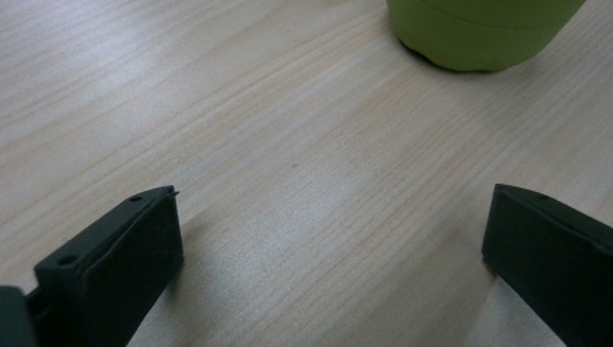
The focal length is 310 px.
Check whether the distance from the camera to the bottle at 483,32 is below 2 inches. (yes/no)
no
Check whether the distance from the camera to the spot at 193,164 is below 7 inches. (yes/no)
yes
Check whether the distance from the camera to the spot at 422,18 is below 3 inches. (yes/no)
no
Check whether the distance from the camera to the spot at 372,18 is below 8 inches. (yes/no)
yes
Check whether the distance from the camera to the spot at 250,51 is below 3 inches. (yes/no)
no
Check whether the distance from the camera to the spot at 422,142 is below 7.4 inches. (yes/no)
yes
